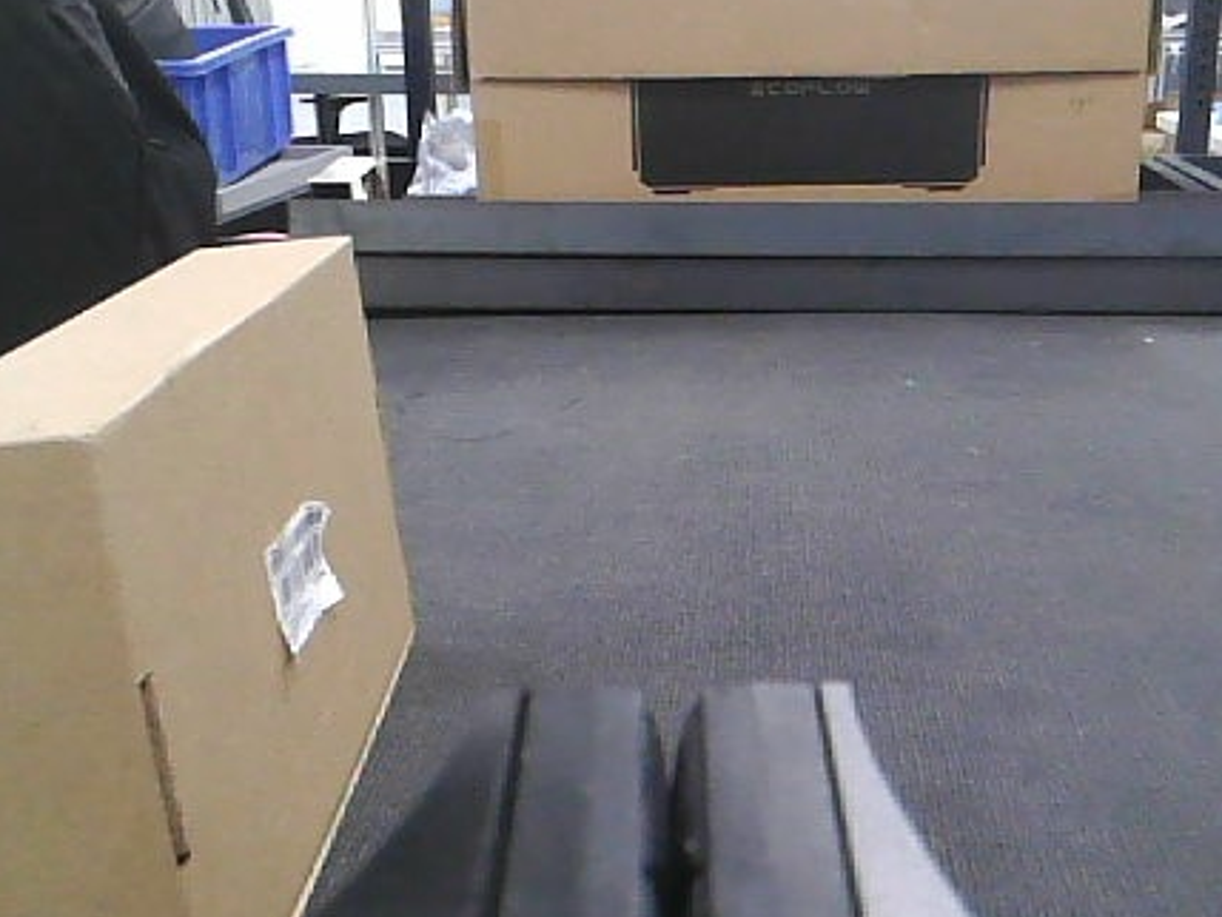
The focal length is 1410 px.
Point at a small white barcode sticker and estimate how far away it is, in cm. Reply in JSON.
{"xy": [297, 576], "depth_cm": 38.3}
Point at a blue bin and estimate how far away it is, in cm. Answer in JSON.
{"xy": [220, 81], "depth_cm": 164.5}
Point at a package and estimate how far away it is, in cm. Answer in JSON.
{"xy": [121, 696], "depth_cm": 28.4}
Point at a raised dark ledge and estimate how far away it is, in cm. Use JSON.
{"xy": [904, 252], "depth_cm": 95.5}
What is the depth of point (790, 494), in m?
0.66
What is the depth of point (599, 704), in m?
0.10
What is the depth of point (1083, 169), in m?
0.97
